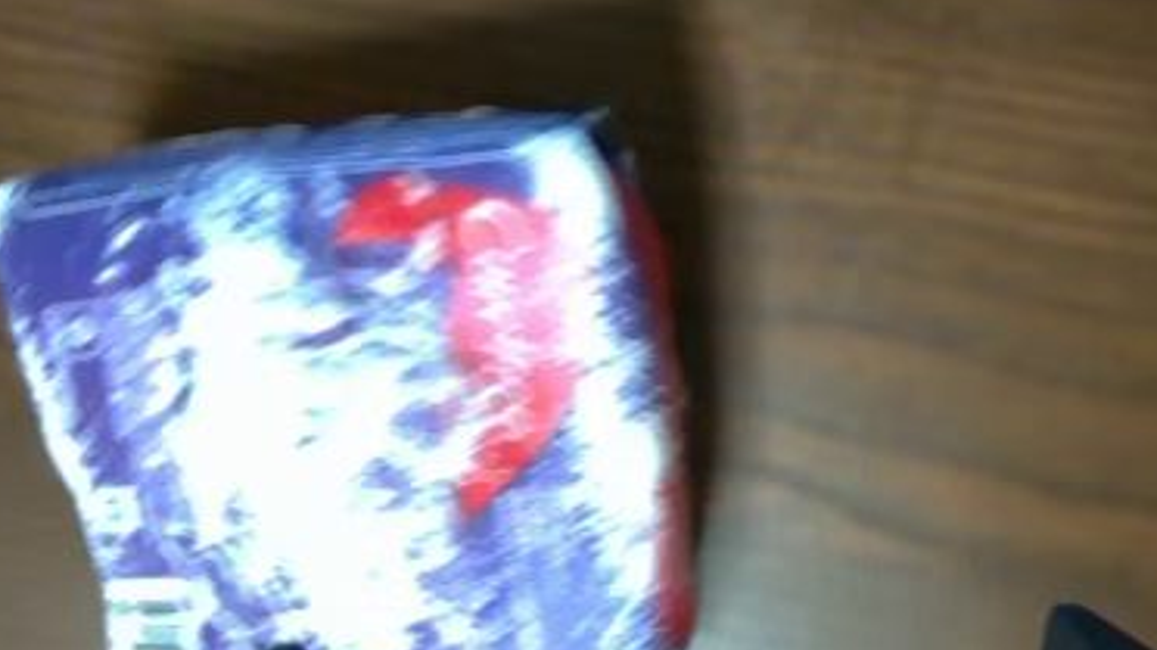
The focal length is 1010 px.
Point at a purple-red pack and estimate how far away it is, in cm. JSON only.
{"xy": [343, 331], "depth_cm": 17.8}
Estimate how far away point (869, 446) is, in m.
0.232
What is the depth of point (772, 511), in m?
0.238
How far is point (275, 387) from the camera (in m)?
0.181
